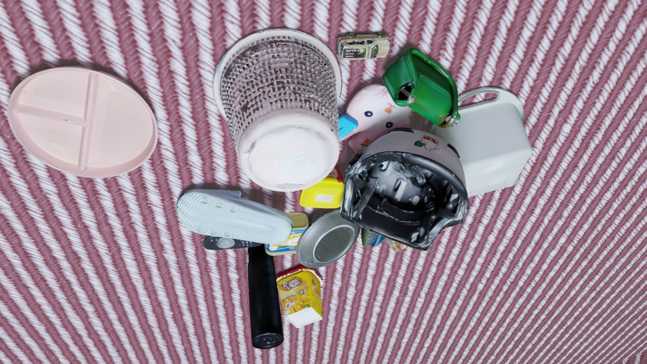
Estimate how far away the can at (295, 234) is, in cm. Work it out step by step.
Edges: (303, 212), (273, 255)
Real size parallel to the image plane ≈ 12.0 cm
Apparent size = √((303 − 273)² + (255 − 212)²) = 52 px
Focal length ≈ 460 px
Depth = focal length × real size / apparent size = 460 × 12.0 / 52 = 106.2 cm
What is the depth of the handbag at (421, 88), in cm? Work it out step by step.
Edges: (387, 68), (459, 118)
Real size parallel to the image plane ≈ 15.2 cm
Apparent size = √((459 − 387)² + (118 − 68)²) = 88 px
Depth = focal length × real size / apparent size = 460 × 15.2 / 88 = 79.5 cm
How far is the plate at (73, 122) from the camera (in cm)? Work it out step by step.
Edges: (8, 122), (156, 122)
Real size parallel to the image plane ≈ 25.2 cm
Apparent size = 156 − 8 = 148 px
Depth = focal length × real size / apparent size = 460 × 25.2 / 148 = 78.3 cm
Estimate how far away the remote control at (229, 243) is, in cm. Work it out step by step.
Edges: (203, 241), (261, 245)
Real size parallel to the image plane ≈ 13.3 cm
Apparent size = √((261 − 203)² + (245 − 241)²) = 58 px
Depth = focal length × real size / apparent size = 460 × 13.3 / 58 = 105.5 cm
